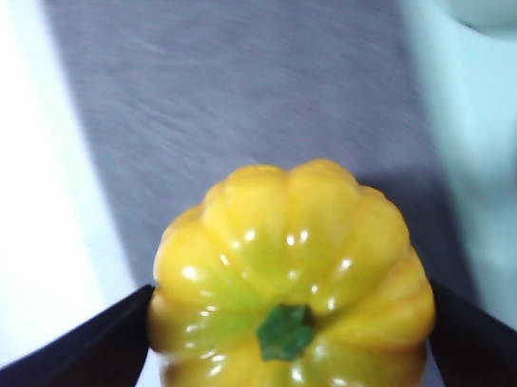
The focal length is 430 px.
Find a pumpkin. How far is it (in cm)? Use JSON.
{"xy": [292, 292], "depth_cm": 9.2}
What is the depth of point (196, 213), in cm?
10.5
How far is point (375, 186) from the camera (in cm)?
20.3
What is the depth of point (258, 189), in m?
0.098
